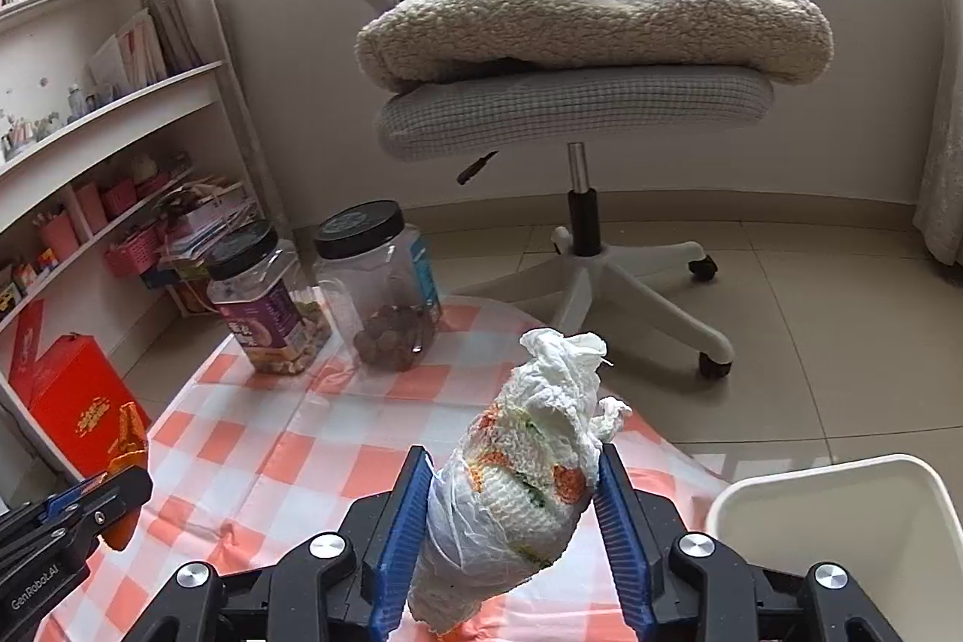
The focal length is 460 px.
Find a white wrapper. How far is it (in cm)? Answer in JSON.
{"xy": [513, 490], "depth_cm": 10.1}
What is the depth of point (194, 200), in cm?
105.7
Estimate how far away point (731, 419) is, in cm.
67.4
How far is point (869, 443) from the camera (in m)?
0.572
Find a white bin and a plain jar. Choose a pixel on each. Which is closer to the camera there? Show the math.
White bin: pixel (884, 517), depth ≈ 29.5 cm
Plain jar: pixel (374, 273), depth ≈ 41.3 cm
Compare the depths: 29.5 < 41.3
Answer: white bin
